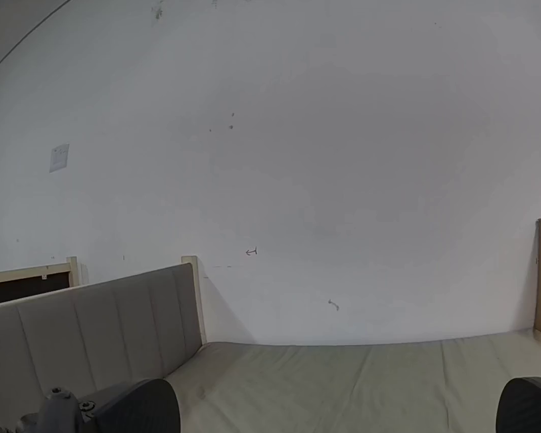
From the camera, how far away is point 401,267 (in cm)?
102.3

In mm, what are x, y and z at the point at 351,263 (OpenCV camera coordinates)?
(313, 183, 1079)

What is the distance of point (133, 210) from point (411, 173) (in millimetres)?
1303

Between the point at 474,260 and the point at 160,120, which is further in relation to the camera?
the point at 160,120

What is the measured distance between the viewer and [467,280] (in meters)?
0.941

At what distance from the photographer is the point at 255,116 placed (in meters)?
1.218

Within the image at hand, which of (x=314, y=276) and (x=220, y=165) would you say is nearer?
(x=314, y=276)

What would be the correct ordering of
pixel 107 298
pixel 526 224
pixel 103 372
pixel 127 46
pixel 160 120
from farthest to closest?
pixel 127 46
pixel 160 120
pixel 526 224
pixel 107 298
pixel 103 372

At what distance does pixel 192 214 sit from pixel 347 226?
677 mm

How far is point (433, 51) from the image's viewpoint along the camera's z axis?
1010 millimetres

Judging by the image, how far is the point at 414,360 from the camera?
813 mm

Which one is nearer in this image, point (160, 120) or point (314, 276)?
point (314, 276)

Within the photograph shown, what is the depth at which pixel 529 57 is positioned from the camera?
0.855 m

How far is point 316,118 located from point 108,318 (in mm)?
1033

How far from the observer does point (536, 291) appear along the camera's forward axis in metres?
0.833

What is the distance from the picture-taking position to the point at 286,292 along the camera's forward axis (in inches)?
45.13

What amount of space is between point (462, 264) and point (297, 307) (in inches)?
27.80

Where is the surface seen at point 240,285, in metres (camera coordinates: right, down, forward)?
(-0.132, 0.290, 1.202)

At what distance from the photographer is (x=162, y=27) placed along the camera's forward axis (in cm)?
142.9

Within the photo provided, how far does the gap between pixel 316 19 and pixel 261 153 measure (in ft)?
2.354

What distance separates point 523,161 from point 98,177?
6.982 feet

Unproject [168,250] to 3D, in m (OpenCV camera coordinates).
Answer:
(-0.483, 0.148, 1.307)

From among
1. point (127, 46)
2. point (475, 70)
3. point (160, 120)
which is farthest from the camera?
point (127, 46)
